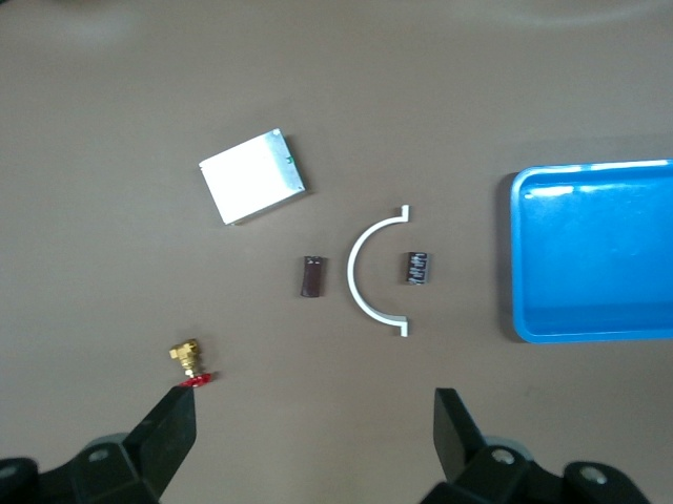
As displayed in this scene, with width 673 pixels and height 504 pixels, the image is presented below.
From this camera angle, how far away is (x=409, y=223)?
0.634 meters

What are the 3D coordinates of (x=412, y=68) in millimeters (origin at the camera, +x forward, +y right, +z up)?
(619, 111, 287)

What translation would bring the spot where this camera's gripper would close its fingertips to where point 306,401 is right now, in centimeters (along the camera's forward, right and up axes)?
(49.5, -4.4, -17.3)

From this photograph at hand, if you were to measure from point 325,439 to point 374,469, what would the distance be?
95 millimetres

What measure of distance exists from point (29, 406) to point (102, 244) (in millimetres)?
305

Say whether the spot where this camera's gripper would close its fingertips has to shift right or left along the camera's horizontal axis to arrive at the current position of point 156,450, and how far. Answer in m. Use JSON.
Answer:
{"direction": "left", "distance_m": 0.044}

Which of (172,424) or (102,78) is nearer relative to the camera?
(172,424)

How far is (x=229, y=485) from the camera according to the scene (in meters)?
0.674

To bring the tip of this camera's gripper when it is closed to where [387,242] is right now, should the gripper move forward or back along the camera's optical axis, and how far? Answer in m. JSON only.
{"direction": "forward", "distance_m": 0.473}

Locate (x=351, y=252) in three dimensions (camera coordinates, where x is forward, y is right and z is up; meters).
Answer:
(0.617, 0.018, 0.006)

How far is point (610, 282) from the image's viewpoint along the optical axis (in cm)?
62.6

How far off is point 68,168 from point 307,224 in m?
0.395

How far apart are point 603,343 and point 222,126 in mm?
688

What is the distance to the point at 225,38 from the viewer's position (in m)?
0.627

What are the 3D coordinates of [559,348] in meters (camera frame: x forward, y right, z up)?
(0.638, 0.347, -0.144)

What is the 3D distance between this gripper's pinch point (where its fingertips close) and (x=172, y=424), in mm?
55

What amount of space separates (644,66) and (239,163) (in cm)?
62.2

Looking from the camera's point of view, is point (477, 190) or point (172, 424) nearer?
point (172, 424)

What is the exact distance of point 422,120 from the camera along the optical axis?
624mm

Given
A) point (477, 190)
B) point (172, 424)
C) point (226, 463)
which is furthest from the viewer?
point (226, 463)

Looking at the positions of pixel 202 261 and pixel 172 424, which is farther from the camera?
pixel 202 261

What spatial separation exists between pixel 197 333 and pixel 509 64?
0.644 meters

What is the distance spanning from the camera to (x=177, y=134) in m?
0.639

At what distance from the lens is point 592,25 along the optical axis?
606 millimetres

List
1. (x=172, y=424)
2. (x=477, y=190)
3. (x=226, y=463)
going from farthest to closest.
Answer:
(x=226, y=463)
(x=477, y=190)
(x=172, y=424)

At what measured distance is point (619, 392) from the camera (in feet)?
2.095

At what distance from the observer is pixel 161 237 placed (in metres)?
0.651
